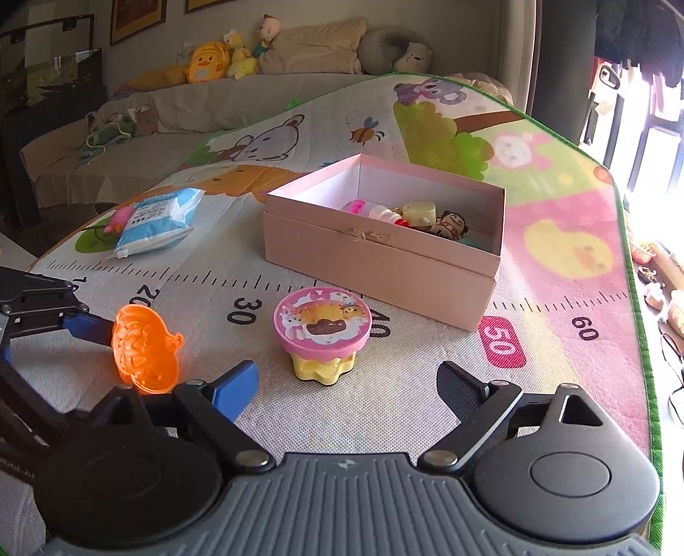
Input: Who is nearer to the camera, the pink lid at (323, 338) or the open pink box at (376, 261)?
Output: That's the pink lid.
Input: How far into the scene is pixel (219, 124), counting from the camera?
Output: Looks like 133.4 cm.
Input: What distance separates pixel (241, 72) from the camera?
Output: The camera is 118.8 cm from pixel (241, 72).
Input: How far is pixel (395, 157) from me, looking through this camera?
Output: The depth is 55.2 cm.
